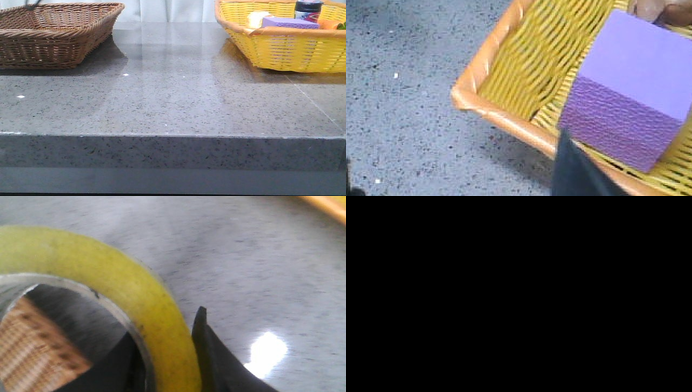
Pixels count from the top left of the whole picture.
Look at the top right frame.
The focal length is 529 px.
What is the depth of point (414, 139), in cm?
35.6
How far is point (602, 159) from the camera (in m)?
0.33
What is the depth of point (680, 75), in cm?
29.5
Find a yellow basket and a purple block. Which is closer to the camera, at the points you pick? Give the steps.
Yellow basket: pixel (534, 48), depth ≈ 34.5 cm
Purple block: pixel (636, 84), depth ≈ 29.0 cm
Comparison: 29.0 < 34.5
Closer to the camera: purple block
